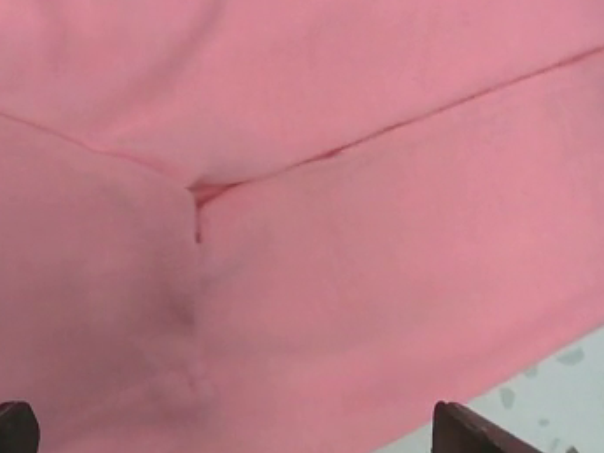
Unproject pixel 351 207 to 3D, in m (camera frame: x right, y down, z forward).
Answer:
(0.016, -0.006, 0.234)

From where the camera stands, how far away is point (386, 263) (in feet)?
0.795

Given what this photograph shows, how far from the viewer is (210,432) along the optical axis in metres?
0.219

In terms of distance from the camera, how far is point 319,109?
22.6 cm

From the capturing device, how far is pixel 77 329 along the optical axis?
0.649 ft

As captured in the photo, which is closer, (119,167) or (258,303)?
(119,167)

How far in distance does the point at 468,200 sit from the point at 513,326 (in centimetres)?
5.7

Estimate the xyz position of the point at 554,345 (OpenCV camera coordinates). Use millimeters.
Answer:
(104, 49, 282)

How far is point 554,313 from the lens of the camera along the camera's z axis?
28.0 cm

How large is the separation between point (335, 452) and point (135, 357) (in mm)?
84

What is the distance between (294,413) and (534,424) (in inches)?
4.49

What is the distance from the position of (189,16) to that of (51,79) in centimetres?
4.4

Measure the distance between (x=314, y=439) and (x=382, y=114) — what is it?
11.5 cm

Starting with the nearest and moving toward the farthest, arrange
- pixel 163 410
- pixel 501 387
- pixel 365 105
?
1. pixel 163 410
2. pixel 365 105
3. pixel 501 387

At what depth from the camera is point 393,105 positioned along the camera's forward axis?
23.8 centimetres

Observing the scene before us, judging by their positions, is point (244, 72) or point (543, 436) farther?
point (543, 436)

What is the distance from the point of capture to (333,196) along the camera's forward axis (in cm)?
23.1

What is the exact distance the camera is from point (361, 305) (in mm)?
240

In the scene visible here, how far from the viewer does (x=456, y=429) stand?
0.423 ft

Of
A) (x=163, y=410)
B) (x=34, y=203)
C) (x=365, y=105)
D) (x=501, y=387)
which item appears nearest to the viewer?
(x=34, y=203)

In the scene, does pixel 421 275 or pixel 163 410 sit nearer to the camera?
pixel 163 410

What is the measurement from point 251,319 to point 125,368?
0.143ft

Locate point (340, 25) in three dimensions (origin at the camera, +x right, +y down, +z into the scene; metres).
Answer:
(0.012, -0.063, 0.226)
